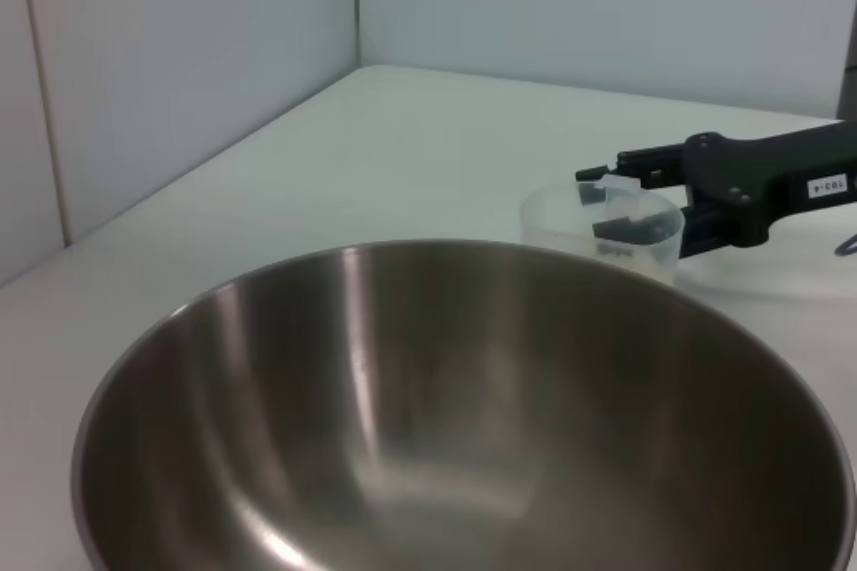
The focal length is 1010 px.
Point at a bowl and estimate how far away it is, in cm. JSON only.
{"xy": [471, 423], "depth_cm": 40.0}
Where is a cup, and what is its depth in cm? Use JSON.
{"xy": [604, 227], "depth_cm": 48.9}
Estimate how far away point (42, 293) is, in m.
0.55
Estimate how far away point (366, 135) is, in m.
0.75
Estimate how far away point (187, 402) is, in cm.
35.6
